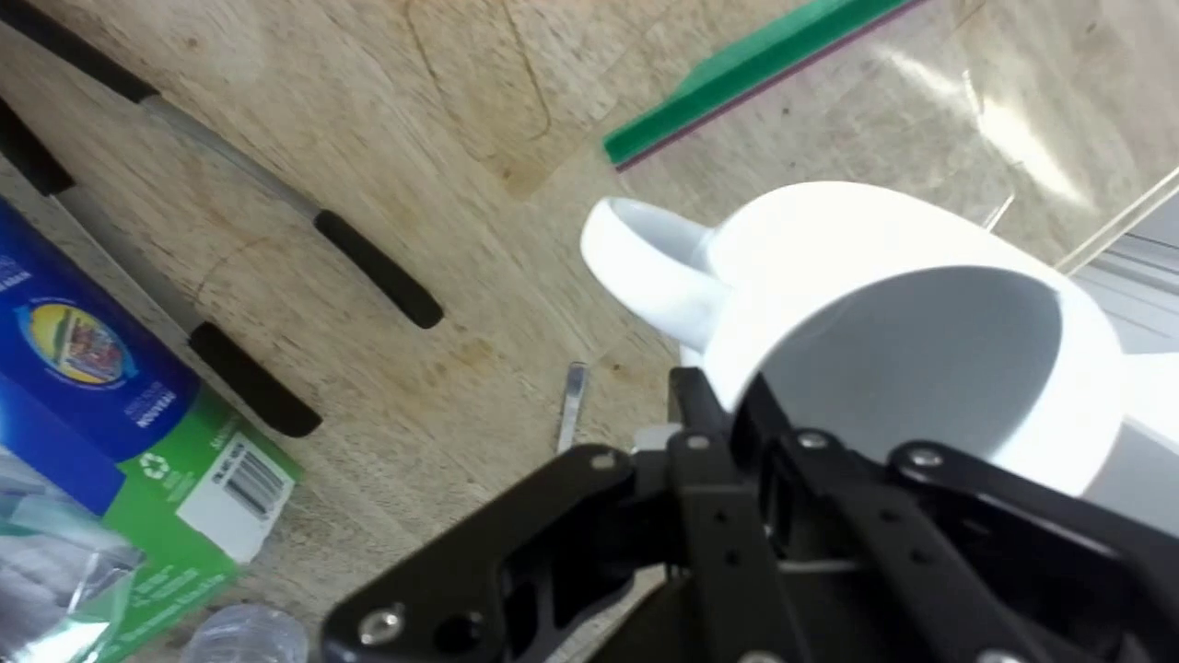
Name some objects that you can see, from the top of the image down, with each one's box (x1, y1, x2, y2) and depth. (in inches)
- black handled metal tool: [0, 0, 443, 329]; 12.2 in
- clear plastic bag: [621, 0, 1013, 228]; 12.6 in
- black handled metal tool: [0, 99, 322, 437]; 12.8 in
- blue and green box: [0, 200, 300, 661]; 10.6 in
- clear plastic bag: [0, 448, 143, 663]; 10.8 in

